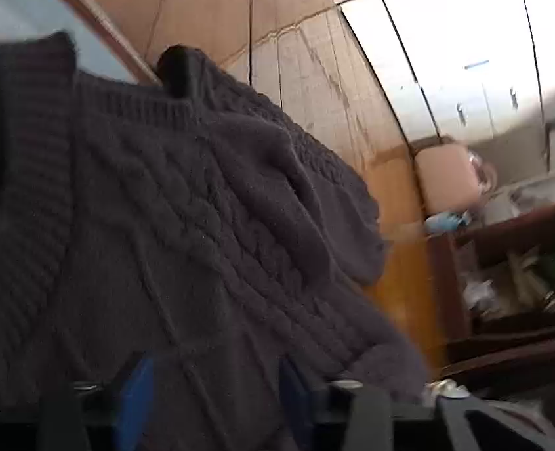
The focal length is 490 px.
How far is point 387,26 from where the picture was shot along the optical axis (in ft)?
4.433

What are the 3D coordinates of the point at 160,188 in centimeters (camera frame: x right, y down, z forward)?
(-6.0, -2.0, 24.5)

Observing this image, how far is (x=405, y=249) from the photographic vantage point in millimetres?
1057

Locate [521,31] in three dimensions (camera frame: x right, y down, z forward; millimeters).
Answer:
(790, -620, 1323)

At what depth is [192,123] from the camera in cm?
28.1

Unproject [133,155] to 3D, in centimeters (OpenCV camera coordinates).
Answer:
(-7.1, -3.5, 23.3)

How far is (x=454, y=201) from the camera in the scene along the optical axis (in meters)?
1.546

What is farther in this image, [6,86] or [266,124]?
[266,124]

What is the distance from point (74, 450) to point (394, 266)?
846mm

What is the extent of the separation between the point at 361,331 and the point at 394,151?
3.089 ft

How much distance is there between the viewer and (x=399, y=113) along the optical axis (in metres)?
1.626

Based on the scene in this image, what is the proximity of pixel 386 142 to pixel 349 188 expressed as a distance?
66.3 centimetres

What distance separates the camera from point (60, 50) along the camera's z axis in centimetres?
20.1

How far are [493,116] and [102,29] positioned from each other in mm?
1643

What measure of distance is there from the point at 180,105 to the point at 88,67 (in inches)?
2.31

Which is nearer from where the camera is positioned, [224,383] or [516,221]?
[224,383]

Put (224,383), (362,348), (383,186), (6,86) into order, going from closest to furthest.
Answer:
(6,86), (224,383), (362,348), (383,186)

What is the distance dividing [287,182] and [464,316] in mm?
1058

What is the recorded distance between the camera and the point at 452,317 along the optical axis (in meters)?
1.273

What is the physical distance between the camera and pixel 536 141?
171.7 centimetres

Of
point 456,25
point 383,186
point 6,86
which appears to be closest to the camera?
point 6,86

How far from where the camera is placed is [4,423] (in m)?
0.076

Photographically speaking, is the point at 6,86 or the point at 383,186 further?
the point at 383,186
